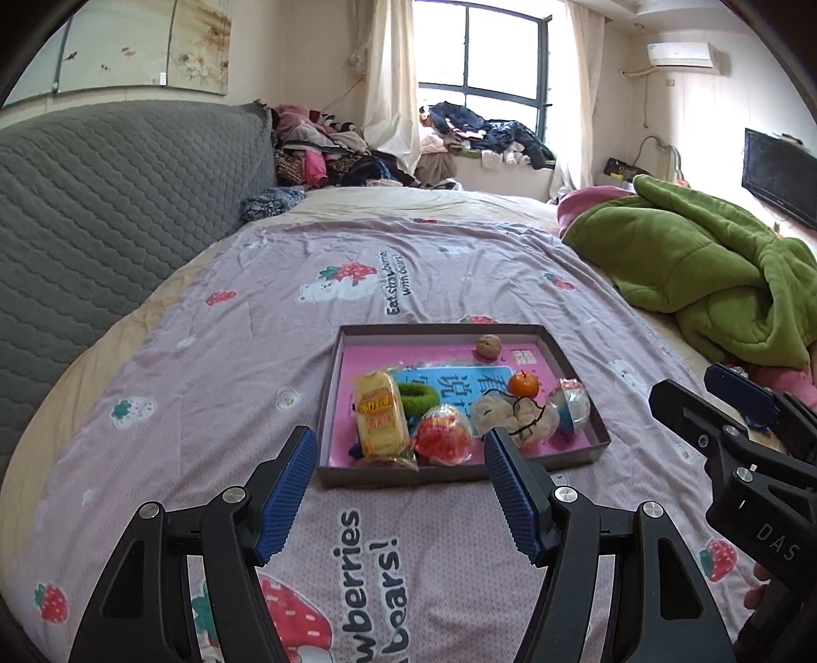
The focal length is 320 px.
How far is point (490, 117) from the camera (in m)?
2.60
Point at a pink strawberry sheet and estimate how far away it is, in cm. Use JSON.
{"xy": [255, 316], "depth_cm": 49.1}
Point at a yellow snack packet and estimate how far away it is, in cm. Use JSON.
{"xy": [380, 415], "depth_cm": 27.1}
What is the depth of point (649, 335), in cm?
44.9
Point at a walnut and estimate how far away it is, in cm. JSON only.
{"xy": [489, 347], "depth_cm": 41.4}
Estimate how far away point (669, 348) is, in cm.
45.0
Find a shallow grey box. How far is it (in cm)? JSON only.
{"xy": [327, 392], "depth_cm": 34.1}
